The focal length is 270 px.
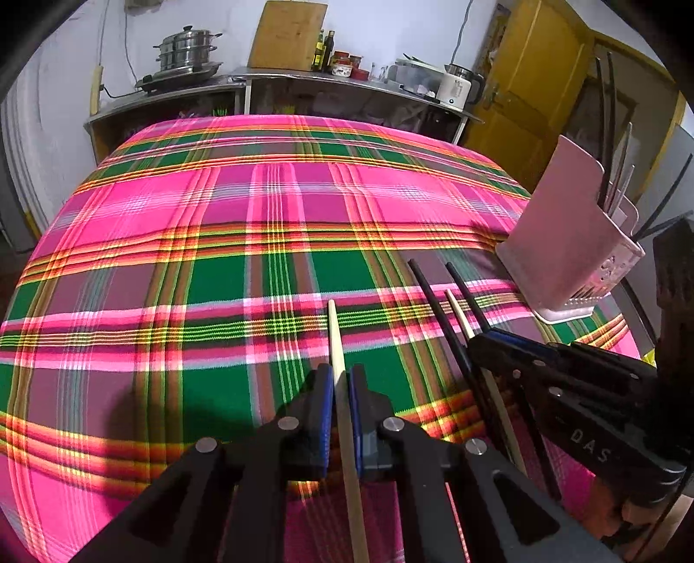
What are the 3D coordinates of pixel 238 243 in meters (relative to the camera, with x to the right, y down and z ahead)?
(-0.071, -0.040, 0.166)

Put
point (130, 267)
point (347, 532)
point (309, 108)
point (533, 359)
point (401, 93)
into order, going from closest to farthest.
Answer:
point (347, 532)
point (533, 359)
point (130, 267)
point (401, 93)
point (309, 108)

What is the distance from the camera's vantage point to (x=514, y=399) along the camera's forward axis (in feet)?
0.446

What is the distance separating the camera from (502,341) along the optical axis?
13.2 cm

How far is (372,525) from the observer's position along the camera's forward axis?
3.43 inches

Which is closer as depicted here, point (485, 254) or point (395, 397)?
point (395, 397)

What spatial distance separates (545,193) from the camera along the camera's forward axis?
6.53 inches

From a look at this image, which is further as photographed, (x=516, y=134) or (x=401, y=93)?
(x=516, y=134)

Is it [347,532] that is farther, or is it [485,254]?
[485,254]

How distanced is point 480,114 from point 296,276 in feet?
4.941

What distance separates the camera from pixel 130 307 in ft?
0.398

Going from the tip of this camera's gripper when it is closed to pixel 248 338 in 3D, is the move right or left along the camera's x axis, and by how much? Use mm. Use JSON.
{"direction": "left", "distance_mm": 49}

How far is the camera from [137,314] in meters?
0.120

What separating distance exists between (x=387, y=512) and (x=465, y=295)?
0.493 feet

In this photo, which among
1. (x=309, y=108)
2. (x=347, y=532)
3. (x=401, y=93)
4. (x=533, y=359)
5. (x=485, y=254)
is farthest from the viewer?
(x=309, y=108)

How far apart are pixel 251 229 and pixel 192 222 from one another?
49 mm

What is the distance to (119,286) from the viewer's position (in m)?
0.126

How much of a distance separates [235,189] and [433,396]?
0.217m

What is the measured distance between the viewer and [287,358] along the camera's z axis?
0.128 metres

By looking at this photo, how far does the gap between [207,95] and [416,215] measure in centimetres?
108.0

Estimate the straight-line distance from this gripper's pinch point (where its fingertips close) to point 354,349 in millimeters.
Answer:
14

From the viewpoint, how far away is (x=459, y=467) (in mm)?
62

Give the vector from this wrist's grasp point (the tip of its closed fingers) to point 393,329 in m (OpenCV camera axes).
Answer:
(0.028, -0.019, 0.021)

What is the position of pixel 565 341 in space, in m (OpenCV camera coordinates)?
(0.200, 0.035, 0.177)

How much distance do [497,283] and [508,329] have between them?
4.7 centimetres

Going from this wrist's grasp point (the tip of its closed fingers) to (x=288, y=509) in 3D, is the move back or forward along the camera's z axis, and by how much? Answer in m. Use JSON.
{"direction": "back", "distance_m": 0.044}

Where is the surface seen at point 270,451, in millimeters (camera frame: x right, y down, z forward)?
(-21, 43, 66)
